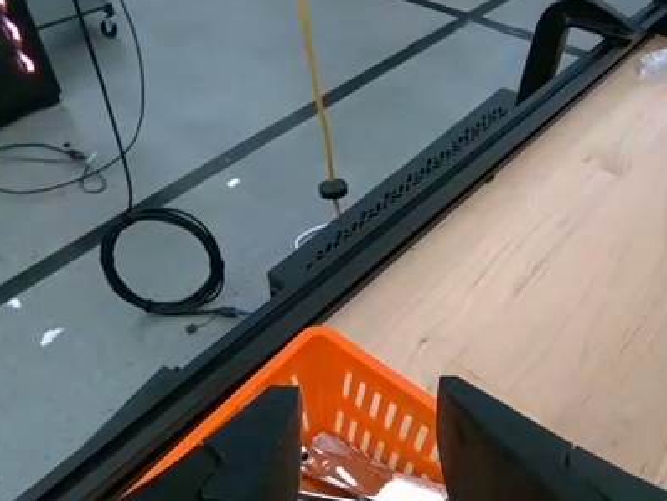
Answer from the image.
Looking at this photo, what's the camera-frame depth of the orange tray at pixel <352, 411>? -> ~22.0 centimeters
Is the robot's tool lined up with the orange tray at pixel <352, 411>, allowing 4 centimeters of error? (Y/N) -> N
